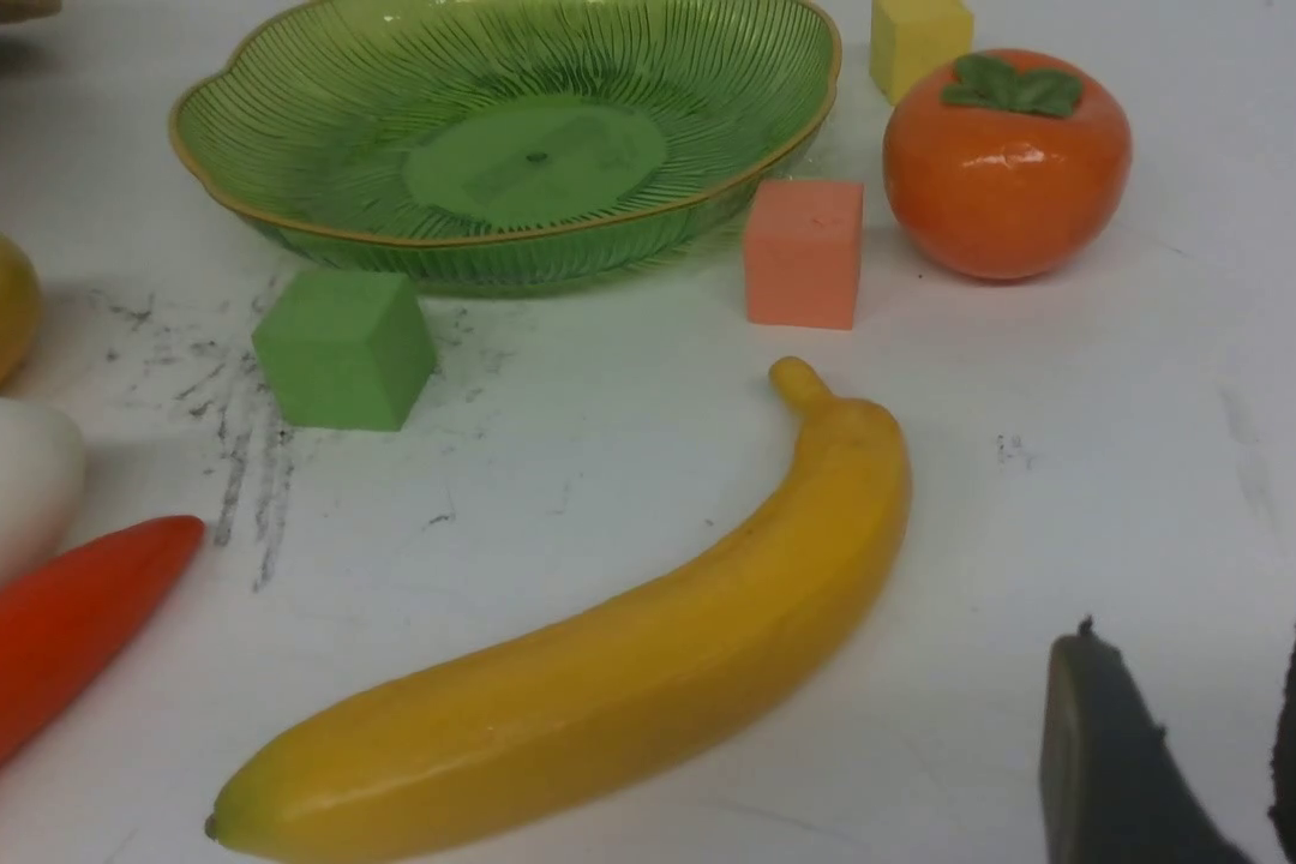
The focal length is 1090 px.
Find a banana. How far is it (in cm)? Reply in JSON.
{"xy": [486, 742], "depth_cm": 21.5}
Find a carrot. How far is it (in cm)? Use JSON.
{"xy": [70, 610], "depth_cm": 25.3}
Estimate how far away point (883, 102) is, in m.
0.47
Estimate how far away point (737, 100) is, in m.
0.45
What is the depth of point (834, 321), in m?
0.35
